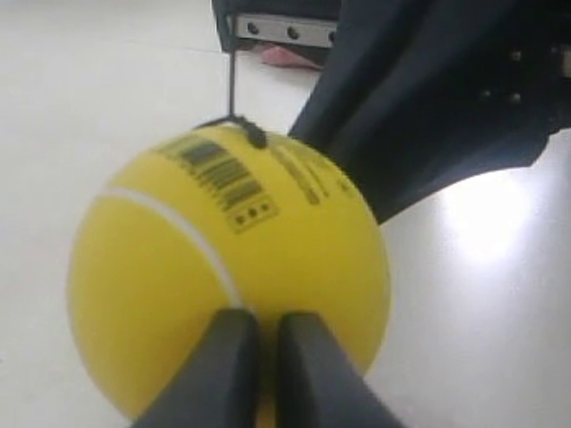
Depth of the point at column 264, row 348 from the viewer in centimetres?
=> 11.5 centimeters
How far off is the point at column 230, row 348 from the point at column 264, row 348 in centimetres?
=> 1.4 centimeters
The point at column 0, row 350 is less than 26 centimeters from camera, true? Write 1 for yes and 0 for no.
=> 0
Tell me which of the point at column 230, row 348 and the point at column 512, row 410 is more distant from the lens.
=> the point at column 512, row 410
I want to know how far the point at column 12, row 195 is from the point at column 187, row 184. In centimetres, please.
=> 46.0 centimeters
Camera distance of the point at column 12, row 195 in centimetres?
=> 56.0 centimeters
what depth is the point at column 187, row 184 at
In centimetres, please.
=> 13.4 centimeters
